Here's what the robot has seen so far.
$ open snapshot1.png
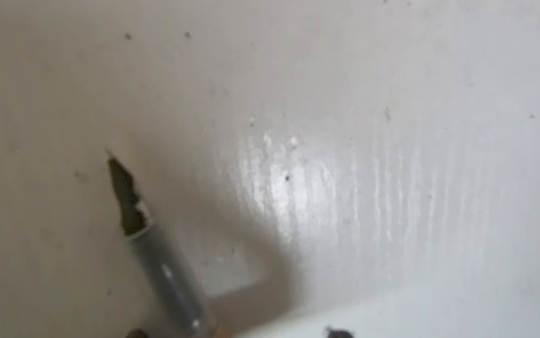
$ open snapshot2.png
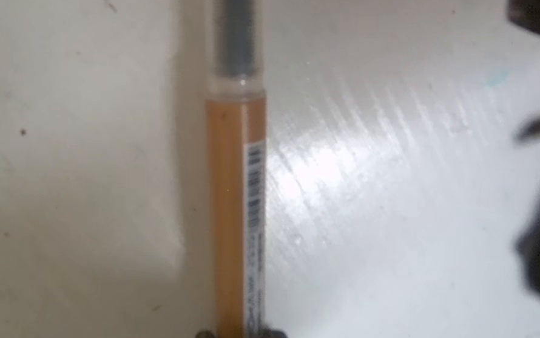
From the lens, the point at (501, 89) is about 10.3 cm away.
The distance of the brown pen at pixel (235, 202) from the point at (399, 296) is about 5.8 cm.
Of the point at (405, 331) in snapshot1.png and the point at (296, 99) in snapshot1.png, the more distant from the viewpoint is the point at (405, 331) in snapshot1.png.
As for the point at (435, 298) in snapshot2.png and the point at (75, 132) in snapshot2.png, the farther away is the point at (435, 298) in snapshot2.png.
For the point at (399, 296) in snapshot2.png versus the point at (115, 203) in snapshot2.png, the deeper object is the point at (399, 296) in snapshot2.png.
